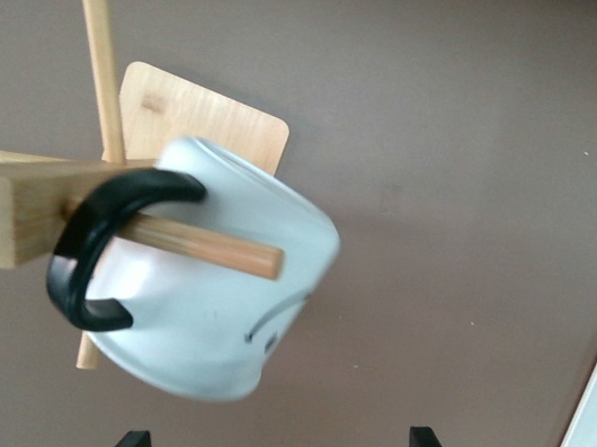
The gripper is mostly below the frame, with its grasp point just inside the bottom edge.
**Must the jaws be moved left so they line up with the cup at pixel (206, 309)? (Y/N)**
Y.

